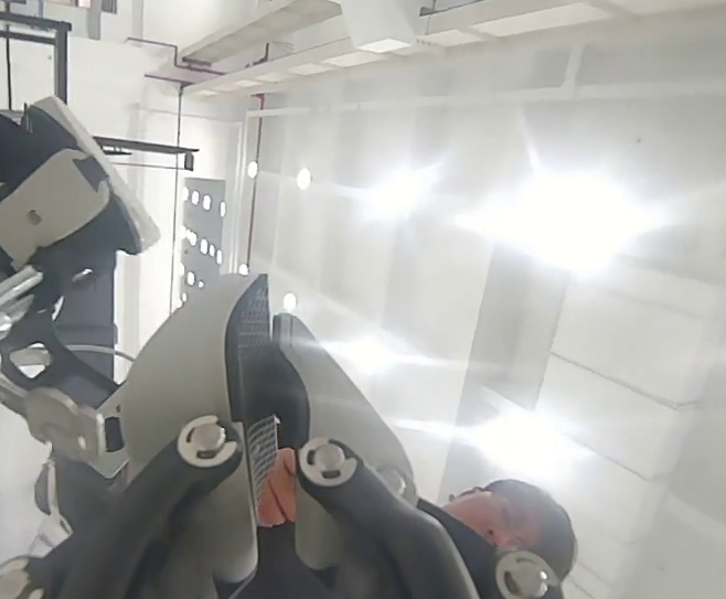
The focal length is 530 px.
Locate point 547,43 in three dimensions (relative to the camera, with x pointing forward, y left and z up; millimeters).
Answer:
(5330, -1741, 2423)

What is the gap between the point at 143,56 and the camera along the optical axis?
6.81 m

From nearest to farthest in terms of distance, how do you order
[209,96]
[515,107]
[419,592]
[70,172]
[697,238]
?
[419,592] → [70,172] → [697,238] → [515,107] → [209,96]

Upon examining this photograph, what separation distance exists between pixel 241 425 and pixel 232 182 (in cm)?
831.9

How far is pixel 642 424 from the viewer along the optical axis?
16.297ft

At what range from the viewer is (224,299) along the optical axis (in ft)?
0.39

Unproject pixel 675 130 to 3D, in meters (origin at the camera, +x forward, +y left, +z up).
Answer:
(4.651, -2.538, 1.371)

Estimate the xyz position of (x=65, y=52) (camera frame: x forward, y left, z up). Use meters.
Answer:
(1.503, 0.894, 0.754)

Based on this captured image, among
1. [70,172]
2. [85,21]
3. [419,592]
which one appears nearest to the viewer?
[419,592]

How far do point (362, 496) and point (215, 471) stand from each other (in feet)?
0.08

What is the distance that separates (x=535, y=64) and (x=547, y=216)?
4.842 feet

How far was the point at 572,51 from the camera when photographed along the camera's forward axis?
5.16 metres

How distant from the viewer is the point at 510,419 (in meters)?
5.69

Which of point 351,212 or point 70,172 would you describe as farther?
point 351,212

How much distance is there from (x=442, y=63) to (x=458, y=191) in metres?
1.44

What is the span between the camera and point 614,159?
502.0cm

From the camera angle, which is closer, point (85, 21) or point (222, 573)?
point (222, 573)

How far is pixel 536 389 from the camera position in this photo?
5704 millimetres

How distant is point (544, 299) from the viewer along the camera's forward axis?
556.5 centimetres

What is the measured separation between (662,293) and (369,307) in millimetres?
3264

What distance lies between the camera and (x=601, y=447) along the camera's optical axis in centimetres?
521.8

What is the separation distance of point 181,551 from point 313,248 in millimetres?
7658

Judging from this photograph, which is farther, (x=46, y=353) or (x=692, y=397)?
(x=692, y=397)
